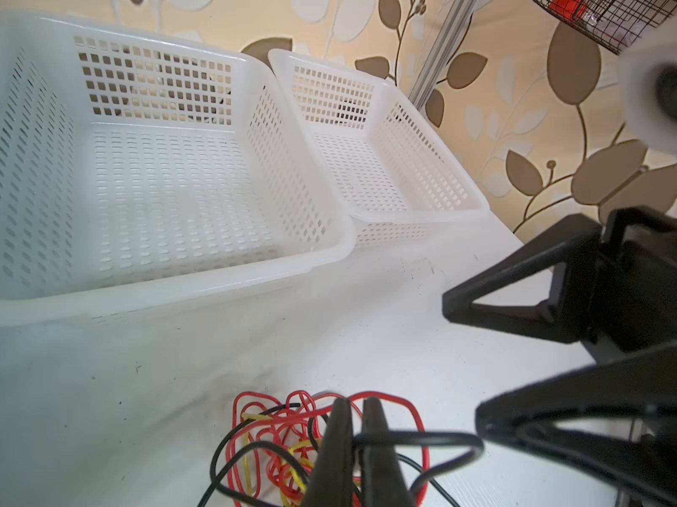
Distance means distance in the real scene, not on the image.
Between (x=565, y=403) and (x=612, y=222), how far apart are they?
0.321 ft

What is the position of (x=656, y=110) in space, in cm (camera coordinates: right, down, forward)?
(10.7, -4.5, 8.7)

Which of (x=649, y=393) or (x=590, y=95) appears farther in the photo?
(x=590, y=95)

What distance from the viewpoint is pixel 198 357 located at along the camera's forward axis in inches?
10.62

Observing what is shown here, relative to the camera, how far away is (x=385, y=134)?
565 mm

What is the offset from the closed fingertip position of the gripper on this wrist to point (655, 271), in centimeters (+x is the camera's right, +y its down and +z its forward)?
(11.9, -4.4, 0.8)

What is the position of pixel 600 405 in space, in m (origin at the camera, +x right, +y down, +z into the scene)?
(0.075, 0.041, 0.076)

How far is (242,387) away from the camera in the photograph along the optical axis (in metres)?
0.266

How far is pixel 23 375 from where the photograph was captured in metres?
0.228

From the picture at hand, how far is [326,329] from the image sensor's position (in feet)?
1.067

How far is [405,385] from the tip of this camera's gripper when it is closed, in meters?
0.249

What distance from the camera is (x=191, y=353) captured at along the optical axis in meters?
0.270

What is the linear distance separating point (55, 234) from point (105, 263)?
0.137ft

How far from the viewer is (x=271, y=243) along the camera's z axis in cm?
36.3

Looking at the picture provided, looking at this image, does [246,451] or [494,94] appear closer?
[246,451]

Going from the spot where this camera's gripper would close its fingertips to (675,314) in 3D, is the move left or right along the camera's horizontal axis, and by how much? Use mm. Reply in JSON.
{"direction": "right", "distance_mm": 119}

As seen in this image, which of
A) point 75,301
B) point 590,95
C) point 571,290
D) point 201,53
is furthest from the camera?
point 590,95

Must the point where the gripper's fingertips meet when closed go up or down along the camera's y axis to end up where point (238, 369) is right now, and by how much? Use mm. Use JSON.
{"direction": "down", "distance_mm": 51}

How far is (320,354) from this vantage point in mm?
307

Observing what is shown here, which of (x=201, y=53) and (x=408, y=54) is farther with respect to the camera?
(x=408, y=54)

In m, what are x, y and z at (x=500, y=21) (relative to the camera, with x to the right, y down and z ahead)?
(0.339, -0.453, 0.565)

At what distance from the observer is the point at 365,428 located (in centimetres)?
7.7

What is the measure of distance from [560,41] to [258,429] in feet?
2.453

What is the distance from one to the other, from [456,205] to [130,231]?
42.9 cm

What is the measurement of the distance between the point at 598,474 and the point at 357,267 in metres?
0.315

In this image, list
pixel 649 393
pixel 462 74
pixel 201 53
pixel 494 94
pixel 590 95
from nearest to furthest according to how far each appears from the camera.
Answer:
pixel 649 393 → pixel 201 53 → pixel 590 95 → pixel 494 94 → pixel 462 74

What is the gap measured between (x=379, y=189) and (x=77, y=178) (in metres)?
0.399
